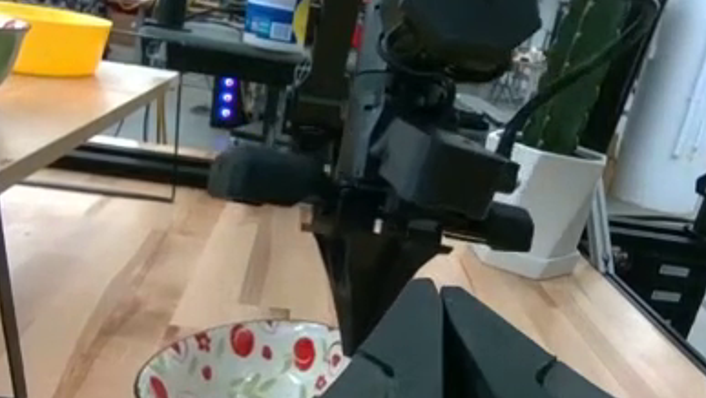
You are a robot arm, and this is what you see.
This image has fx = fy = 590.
> Tell me which of the spot at (331, 77) and the spot at (402, 261) sits nearer to the lens.
The spot at (402, 261)
> Does the spot at (290, 260) fall at a range of less than 100 centimeters from the camera? Answer yes or no.
Yes
> Which is farther away in this picture, the spot at (643, 196) or the spot at (103, 342)?
The spot at (643, 196)
> The spot at (633, 185) is less than 800 centimeters from camera, true? Answer yes or no.
Yes
> how far apart the spot at (103, 342) and the spot at (643, 196)
412 centimeters
> What is the depth value of the spot at (692, 157)?
375 centimeters
